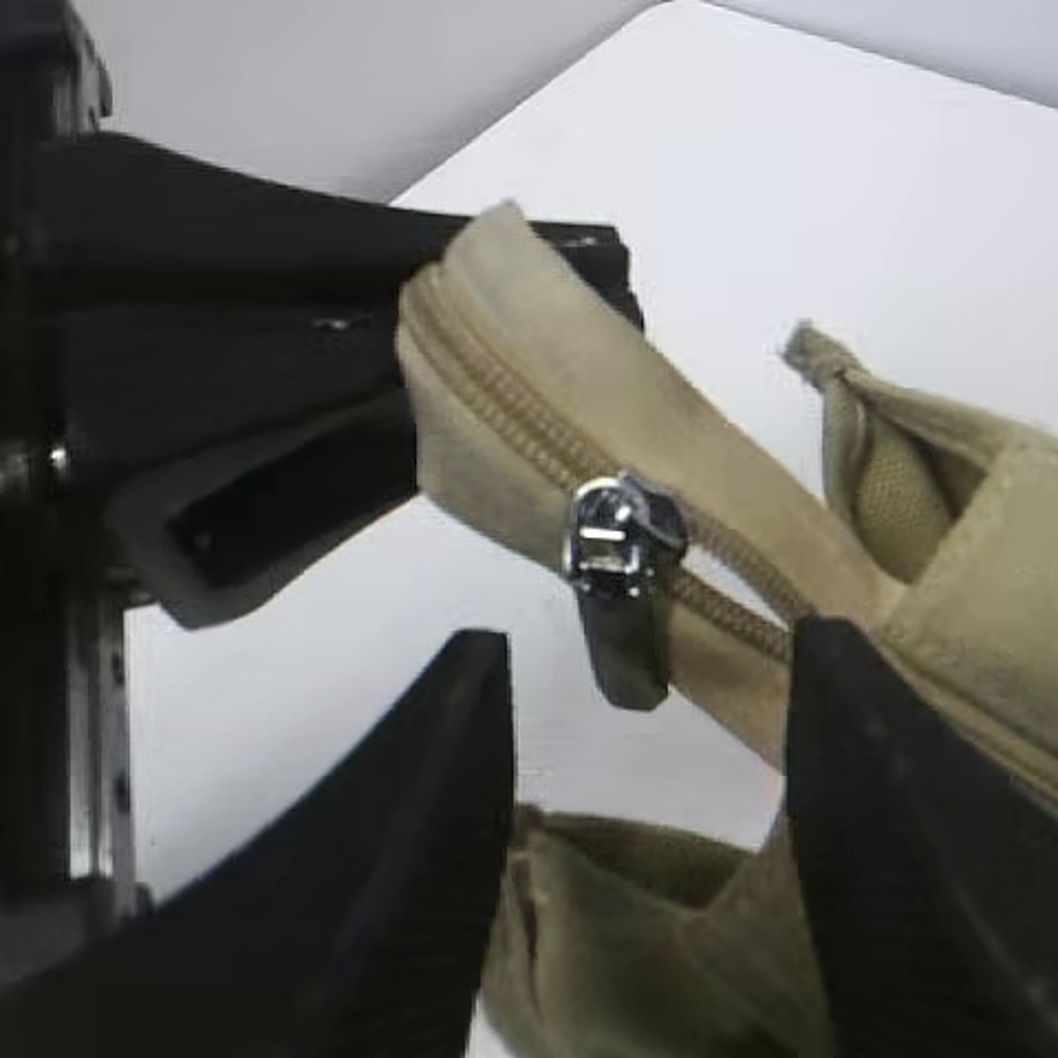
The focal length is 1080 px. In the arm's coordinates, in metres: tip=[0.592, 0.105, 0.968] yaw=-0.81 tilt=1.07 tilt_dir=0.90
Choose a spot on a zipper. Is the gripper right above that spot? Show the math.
Zipper: pixel (503, 408)
Going straight down, the gripper lands at: (844, 1024)
Error right in the picture ≈ -0.013 m
Error up in the picture ≈ 0.032 m
Picture right, in the arm's axes = (cos(yaw), sin(yaw)) = (cos(-0.81), sin(-0.81)) = (0.689, -0.724)
Picture up, in the arm's axes = (-sin(yaw), cos(yaw)) = (0.724, 0.689)
Move = error right × picture right + error up × picture up = -0.013 × (0.689, -0.724) + 0.032 × (0.724, 0.689) = (0.014, 0.031) m
Target = tip + move = (0.592, 0.105) + (0.014, 0.031) = (0.606, 0.136) m
Distance to move = √(0.014² + 0.031²) = 0.034 m
Lined up (within 0.02 m)? 0.034 ≥ 0.02, so no
